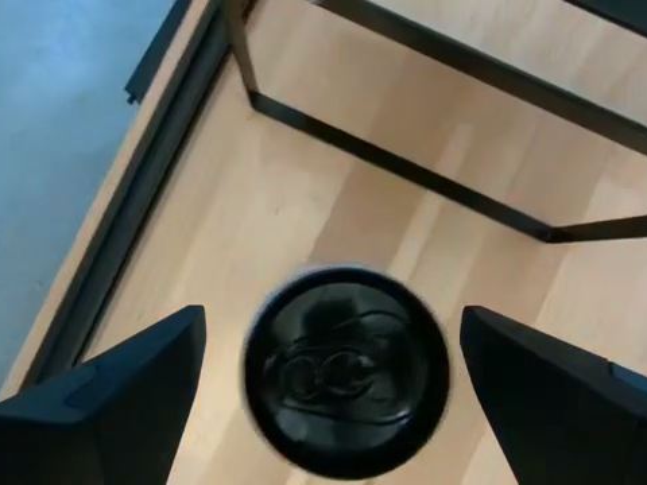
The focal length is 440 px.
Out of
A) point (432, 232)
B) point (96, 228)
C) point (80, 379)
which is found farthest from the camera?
point (432, 232)

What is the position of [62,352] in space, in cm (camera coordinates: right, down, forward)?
(-15.4, 6.5, 24.5)

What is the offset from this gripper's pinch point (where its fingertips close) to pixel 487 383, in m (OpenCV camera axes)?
(0.033, 0.010, -0.013)

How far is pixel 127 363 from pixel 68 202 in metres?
1.211

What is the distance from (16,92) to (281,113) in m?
1.192

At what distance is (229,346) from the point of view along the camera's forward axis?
261mm

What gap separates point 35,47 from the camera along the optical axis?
1.107 metres

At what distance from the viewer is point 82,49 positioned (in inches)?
43.82

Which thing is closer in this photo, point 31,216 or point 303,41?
point 303,41

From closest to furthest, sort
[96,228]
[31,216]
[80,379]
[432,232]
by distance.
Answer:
[80,379]
[96,228]
[432,232]
[31,216]

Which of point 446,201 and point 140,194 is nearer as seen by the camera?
point 140,194

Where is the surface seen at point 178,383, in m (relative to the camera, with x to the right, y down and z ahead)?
(-0.029, 0.029, 0.086)

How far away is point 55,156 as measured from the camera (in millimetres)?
1097

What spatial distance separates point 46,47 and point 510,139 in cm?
127.7

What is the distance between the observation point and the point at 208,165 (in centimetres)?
26.5

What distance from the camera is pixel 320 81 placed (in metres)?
0.272

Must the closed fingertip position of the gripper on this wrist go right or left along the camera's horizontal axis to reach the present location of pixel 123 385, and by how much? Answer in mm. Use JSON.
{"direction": "left", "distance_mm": 33}

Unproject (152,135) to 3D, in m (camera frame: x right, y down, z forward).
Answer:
(-0.100, -0.063, 0.249)

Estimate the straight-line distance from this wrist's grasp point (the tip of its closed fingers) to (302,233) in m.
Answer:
0.160

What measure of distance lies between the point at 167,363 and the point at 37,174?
126.2cm

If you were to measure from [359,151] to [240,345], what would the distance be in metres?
0.139

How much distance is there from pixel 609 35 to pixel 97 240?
33.6cm

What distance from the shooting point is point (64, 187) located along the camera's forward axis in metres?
1.095

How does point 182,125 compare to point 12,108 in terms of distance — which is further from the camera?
point 12,108

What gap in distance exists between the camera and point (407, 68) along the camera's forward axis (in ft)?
0.903

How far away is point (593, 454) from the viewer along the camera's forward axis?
0.223 feet

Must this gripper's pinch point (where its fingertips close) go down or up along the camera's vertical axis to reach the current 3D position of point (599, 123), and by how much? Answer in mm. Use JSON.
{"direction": "up", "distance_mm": 56}
